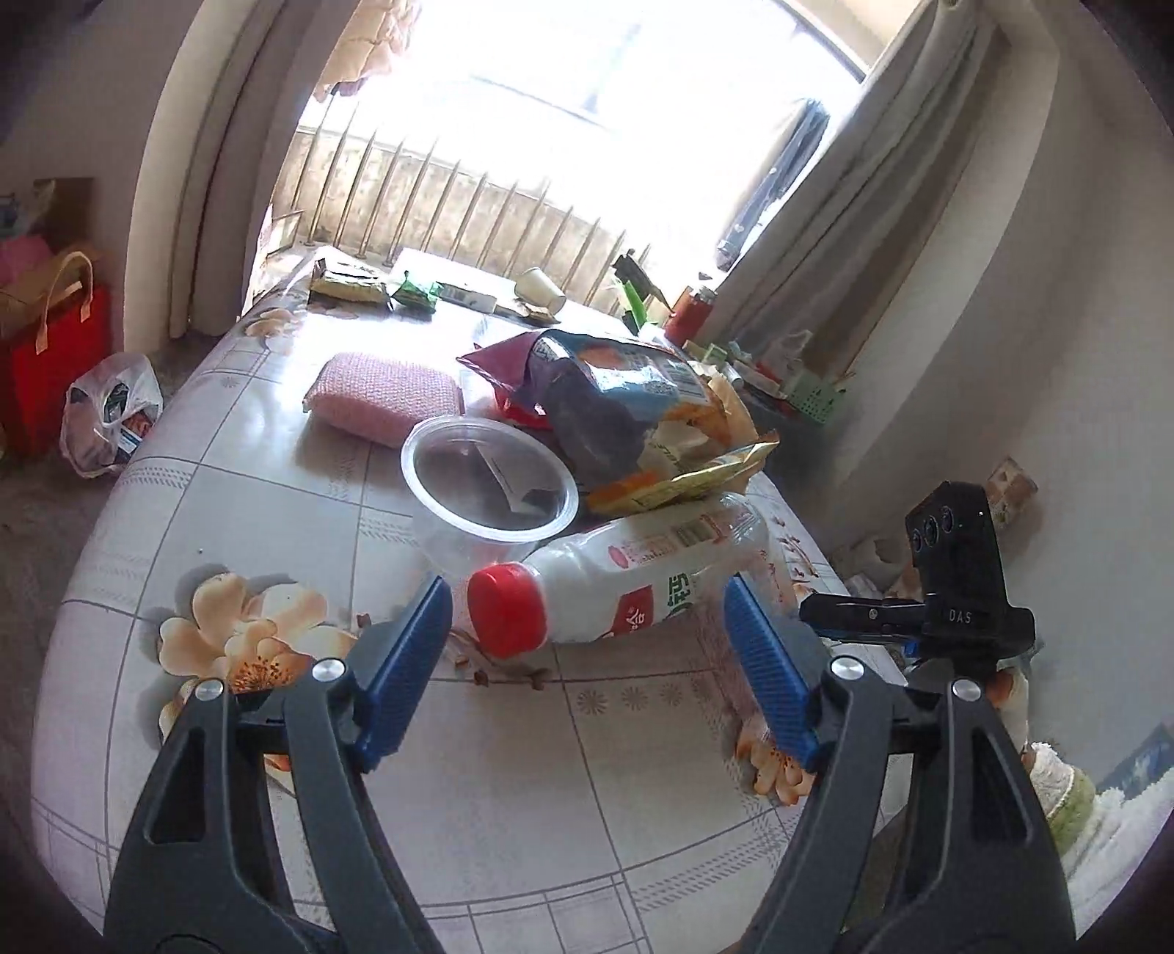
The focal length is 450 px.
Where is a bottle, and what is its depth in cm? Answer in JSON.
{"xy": [625, 574], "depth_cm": 19.6}
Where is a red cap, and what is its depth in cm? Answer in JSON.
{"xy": [507, 614], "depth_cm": 16.8}
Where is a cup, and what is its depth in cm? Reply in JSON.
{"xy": [536, 289], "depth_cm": 77.7}
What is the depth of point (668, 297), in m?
1.648
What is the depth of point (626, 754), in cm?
17.7
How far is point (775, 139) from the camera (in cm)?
140.4
